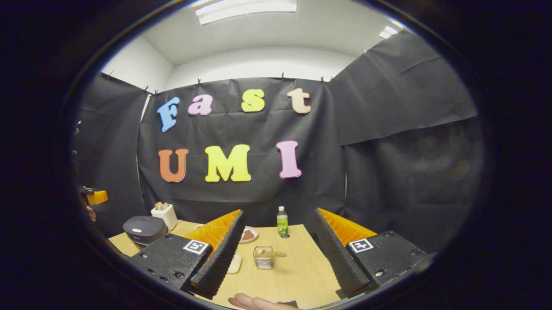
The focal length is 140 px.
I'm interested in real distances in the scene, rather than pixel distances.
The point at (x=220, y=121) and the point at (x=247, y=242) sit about 98.8 centimetres from each other.
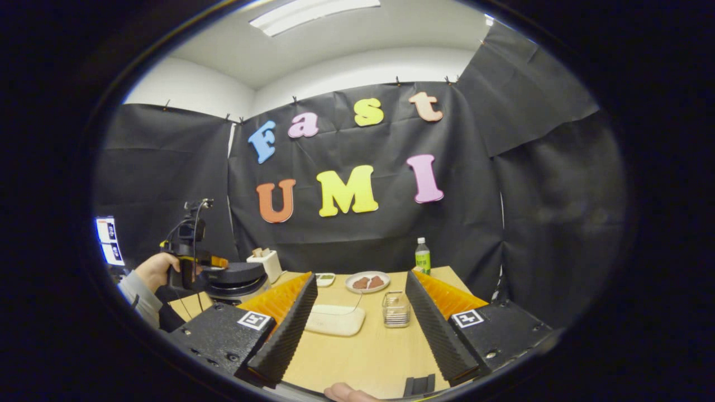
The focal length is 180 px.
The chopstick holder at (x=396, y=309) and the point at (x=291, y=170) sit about 106.6 centimetres from each other.
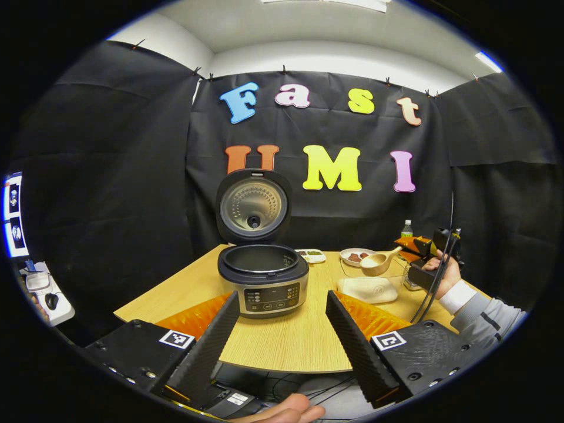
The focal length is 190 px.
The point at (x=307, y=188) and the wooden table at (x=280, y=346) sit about 91.4 centimetres from each other.
